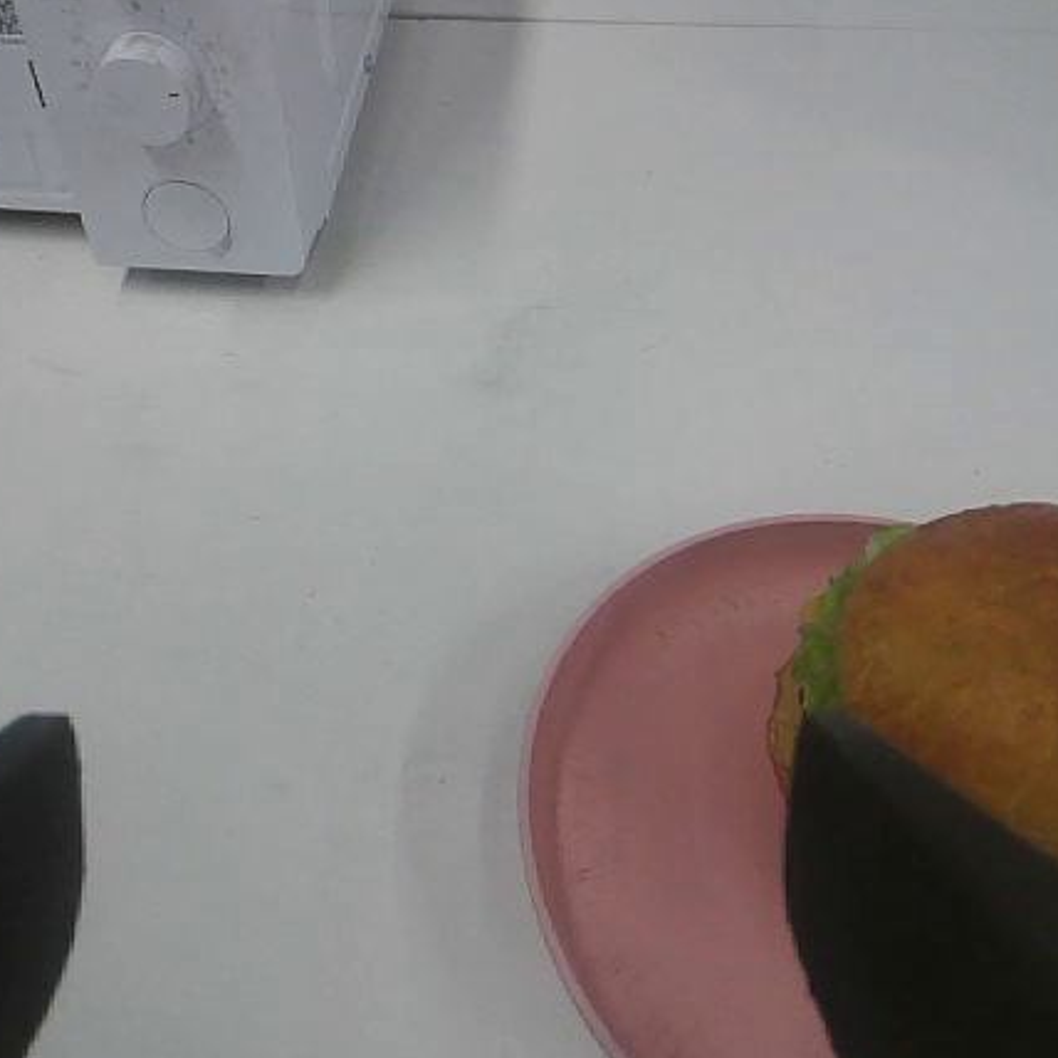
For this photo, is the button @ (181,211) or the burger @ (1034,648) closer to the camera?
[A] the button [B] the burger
B
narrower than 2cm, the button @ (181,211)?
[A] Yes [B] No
B
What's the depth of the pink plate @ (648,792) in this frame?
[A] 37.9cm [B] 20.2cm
A
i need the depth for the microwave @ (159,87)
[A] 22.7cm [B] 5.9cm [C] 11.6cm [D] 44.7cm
D
